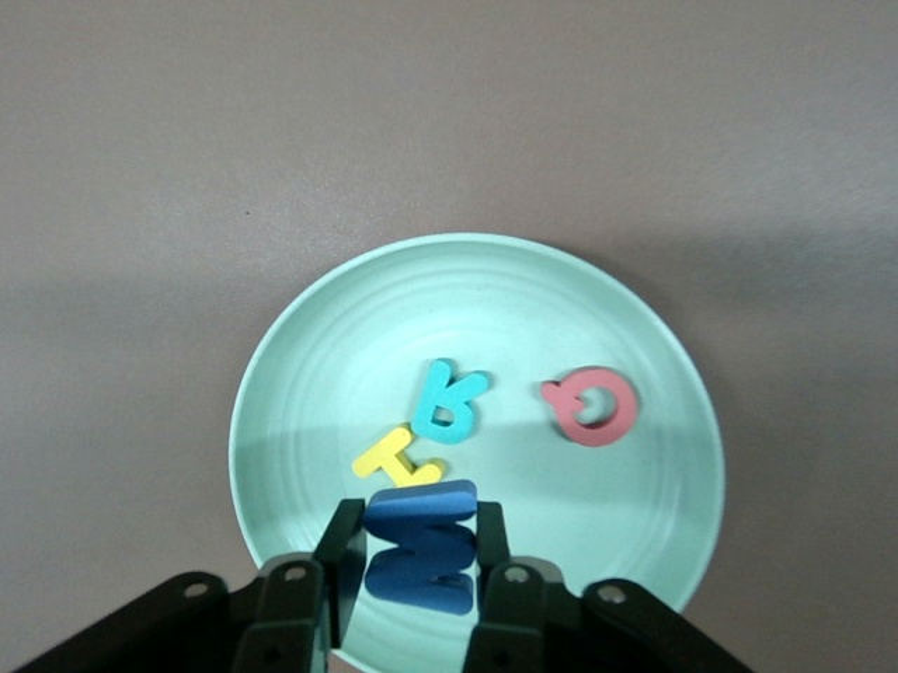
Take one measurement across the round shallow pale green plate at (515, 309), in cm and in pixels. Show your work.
Real size: about 18.8 cm
Edge pixels: (241, 385), (718, 435)
Size in pixels = sqrt((718 - 241)^2 + (435 - 385)^2) = 480 px
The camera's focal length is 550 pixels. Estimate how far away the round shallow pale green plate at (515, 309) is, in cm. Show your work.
Distance from the camera = focal length * real size / size in pixels = 550 * 18.8 / 480 = 21.5 cm
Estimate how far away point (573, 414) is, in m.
0.226
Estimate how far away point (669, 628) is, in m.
0.098
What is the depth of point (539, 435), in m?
0.233
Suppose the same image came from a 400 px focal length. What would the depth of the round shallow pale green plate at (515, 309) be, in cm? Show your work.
Distance from the camera = focal length * real size / size in pixels = 400 * 18.8 / 480 = 15.7 cm
